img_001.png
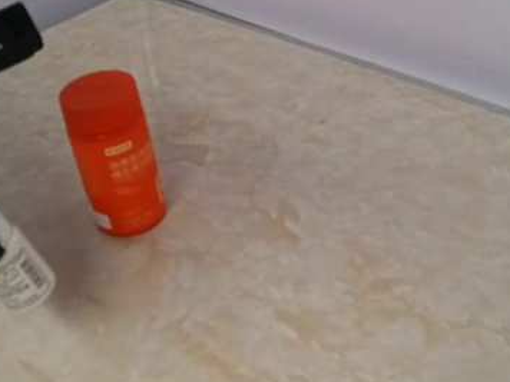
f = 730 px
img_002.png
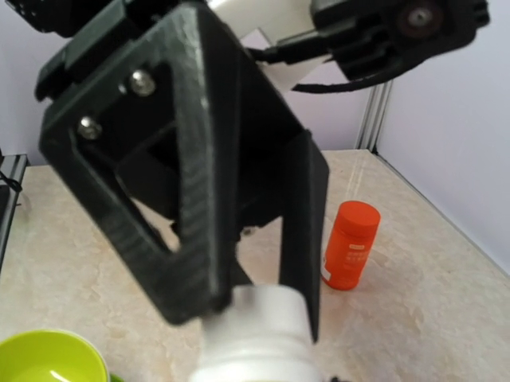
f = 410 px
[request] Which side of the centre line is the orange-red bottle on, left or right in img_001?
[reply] left
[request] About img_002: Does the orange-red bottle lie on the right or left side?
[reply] right
